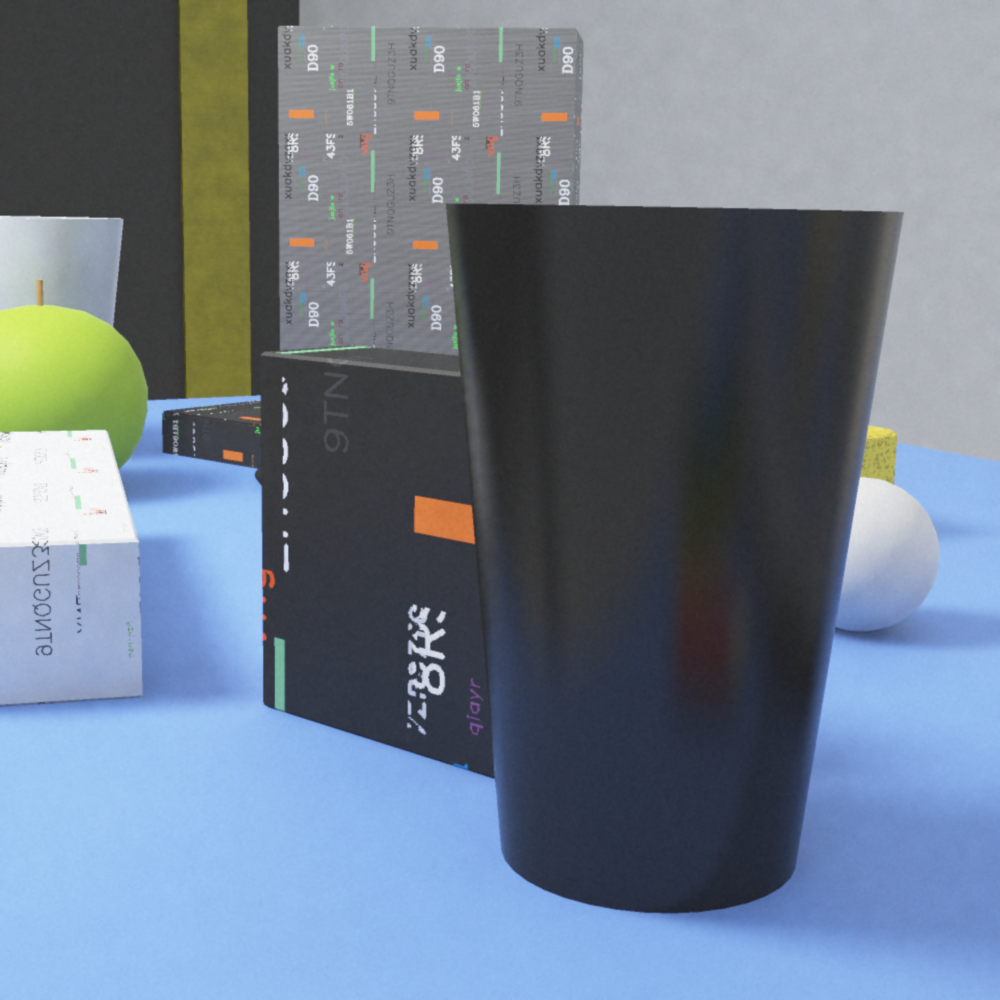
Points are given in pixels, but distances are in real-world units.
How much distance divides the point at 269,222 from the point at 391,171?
3.09 meters

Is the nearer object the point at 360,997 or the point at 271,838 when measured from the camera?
the point at 360,997

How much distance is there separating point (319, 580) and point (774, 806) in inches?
4.86

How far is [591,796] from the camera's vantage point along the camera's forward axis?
257mm

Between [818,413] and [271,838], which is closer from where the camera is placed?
[818,413]

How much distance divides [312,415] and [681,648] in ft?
0.40

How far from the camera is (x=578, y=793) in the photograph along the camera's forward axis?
0.846 feet

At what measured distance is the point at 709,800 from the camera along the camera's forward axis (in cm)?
25.5

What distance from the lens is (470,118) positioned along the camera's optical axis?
0.85m

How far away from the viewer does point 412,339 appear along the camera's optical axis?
0.88 meters

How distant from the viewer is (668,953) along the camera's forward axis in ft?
0.81

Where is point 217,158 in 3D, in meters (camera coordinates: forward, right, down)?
(3.657, -0.658, -0.795)

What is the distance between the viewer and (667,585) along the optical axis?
0.800 ft

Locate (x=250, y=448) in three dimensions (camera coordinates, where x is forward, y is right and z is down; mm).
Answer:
(694, -110, -23)

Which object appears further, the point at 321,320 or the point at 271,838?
the point at 321,320

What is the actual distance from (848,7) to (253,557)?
276.7 centimetres

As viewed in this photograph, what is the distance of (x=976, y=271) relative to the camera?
291.9 centimetres

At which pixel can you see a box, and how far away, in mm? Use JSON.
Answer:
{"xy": [372, 551], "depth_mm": 333}
